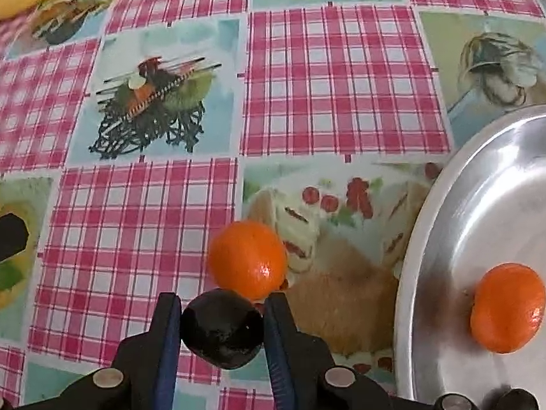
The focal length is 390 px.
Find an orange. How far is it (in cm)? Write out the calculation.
Pixel: (247, 258)
Edge pixels: (212, 280), (282, 242)
Apparent size = √((282 - 212)² + (280 - 242)²) = 80 px
Actual size ≈ 3.6 cm
Depth = focal length × actual size / apparent size = 390 × 3.6 / 80 = 17.6 cm
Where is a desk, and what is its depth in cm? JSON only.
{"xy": [335, 71], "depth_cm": 23.0}
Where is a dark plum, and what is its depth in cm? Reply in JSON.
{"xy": [221, 327], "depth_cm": 11.4}
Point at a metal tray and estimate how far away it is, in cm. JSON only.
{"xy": [538, 174], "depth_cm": 16.5}
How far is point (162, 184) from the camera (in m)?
0.229
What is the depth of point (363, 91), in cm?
22.0
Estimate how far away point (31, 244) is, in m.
0.239
